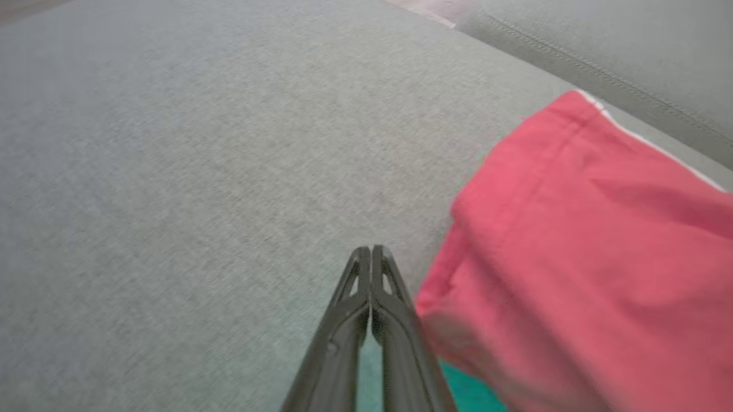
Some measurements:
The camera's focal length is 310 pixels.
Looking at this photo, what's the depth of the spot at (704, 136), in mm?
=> It's about 339 millimeters away.
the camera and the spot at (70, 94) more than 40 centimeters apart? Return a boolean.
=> false
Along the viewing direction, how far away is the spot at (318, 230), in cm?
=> Somewhere near 14.6 centimeters.
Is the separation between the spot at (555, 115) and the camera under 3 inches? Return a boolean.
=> false
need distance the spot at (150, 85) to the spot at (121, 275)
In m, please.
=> I'd say 0.144 meters.
